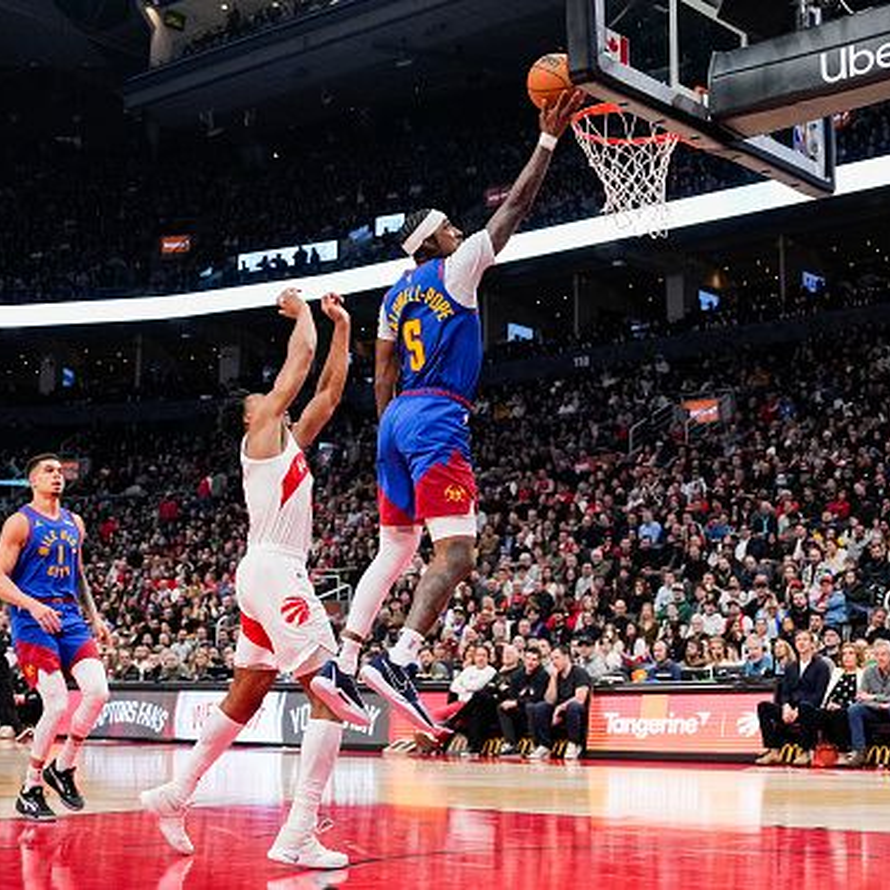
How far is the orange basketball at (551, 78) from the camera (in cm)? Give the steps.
Edges: (544, 55), (544, 110)
Physical size ≈ 29.0 cm
Size in pixels = 110 - 55 = 55 px
Focal length ≈ 1340 px
Depth = focal length × physical size / size in pixels = 1340 × 29.0 / 55 = 706.5 cm
